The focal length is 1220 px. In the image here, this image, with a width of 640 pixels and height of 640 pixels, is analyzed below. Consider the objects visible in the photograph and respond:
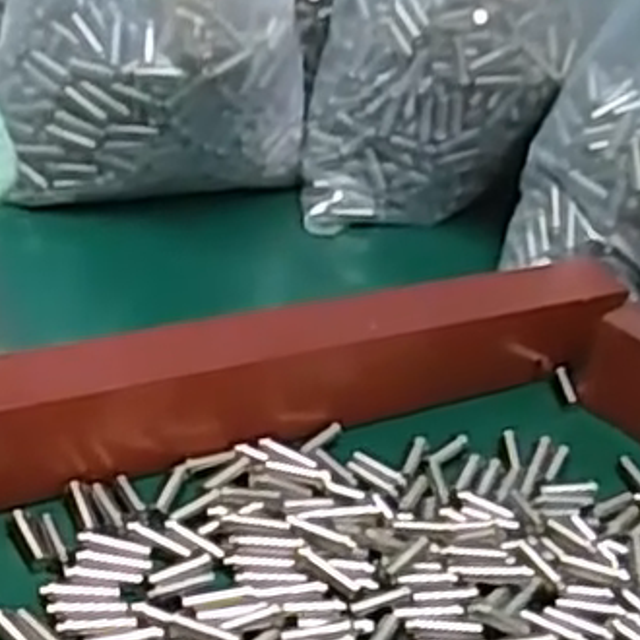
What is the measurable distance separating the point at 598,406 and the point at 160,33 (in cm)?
22.4

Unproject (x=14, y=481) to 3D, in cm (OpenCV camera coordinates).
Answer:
(-9.0, 4.8, 35.8)

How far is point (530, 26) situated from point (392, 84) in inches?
2.58

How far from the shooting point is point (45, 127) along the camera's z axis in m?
0.510

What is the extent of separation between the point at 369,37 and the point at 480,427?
0.198 meters

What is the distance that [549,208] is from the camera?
512mm

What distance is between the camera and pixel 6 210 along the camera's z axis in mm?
523

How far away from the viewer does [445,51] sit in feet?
1.736

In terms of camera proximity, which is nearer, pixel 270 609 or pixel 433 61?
pixel 270 609

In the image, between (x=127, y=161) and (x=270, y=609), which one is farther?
(x=127, y=161)

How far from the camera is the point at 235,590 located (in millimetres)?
340

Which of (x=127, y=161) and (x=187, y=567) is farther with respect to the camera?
(x=127, y=161)

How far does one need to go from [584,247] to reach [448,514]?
0.160 meters

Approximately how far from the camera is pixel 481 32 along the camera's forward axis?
532 millimetres

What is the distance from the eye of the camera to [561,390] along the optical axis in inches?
18.25

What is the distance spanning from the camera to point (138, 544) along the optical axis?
34.9cm

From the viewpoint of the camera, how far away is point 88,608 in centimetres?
32.4

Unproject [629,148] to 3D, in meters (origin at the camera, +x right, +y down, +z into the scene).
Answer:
(0.121, -0.066, 0.488)

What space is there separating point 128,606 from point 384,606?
2.86 inches

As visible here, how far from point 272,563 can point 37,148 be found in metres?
0.239

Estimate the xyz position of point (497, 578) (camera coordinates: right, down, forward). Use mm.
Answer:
(53, 77, 357)
